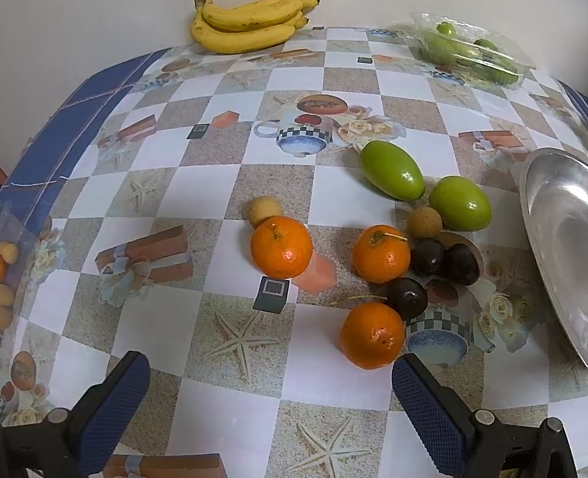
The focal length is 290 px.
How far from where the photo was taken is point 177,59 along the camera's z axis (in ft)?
1.402

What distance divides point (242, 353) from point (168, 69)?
47.1cm

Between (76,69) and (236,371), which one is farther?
(76,69)

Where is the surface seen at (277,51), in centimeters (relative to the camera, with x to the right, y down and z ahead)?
(-1.9, -29.0, 38.4)

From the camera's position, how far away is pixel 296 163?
252 millimetres

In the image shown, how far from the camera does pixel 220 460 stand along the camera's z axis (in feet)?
0.443

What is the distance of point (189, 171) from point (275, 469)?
254 mm

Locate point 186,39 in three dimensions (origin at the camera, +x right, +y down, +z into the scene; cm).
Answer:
(-20.6, -41.6, 46.6)

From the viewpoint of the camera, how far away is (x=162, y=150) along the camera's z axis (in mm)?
285

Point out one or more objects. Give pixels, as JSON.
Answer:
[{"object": "empty steel plate", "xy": [582, 257]}]

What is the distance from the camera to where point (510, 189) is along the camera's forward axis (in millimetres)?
220

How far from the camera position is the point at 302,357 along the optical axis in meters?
0.168

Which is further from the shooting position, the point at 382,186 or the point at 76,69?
the point at 76,69

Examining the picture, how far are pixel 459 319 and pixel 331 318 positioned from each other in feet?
0.292

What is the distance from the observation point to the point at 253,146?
0.267m

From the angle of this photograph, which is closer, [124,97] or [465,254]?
[465,254]

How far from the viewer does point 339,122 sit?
27.3 centimetres

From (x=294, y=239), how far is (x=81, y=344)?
7.57 inches
